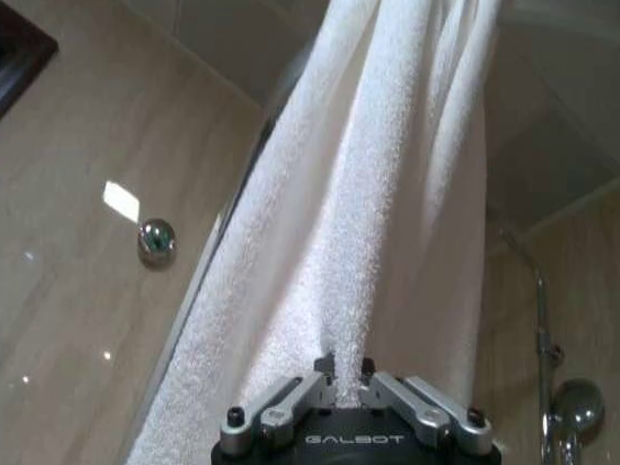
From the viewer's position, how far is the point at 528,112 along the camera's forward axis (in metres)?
0.893

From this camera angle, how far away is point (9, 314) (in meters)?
0.781

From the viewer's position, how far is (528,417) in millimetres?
909

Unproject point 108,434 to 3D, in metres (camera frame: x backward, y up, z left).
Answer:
(-0.783, -0.329, 0.436)

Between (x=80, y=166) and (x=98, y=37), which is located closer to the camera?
(x=80, y=166)

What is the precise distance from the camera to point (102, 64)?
3.444 ft

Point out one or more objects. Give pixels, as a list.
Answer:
- white towel (354,201)

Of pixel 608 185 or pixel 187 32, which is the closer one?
pixel 608 185

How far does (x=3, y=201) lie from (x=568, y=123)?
135.1cm

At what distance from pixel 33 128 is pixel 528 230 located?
4.617 feet

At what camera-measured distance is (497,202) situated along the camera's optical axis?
1091 millimetres

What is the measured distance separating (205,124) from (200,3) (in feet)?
0.827

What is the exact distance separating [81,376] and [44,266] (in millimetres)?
210

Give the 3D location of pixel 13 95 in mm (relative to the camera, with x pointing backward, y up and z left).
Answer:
(-924, 252, 728)

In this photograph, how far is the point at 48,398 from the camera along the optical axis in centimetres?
76.2

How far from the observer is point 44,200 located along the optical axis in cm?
88.1

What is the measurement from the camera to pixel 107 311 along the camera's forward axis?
86.0cm

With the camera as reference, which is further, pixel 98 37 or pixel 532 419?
pixel 98 37
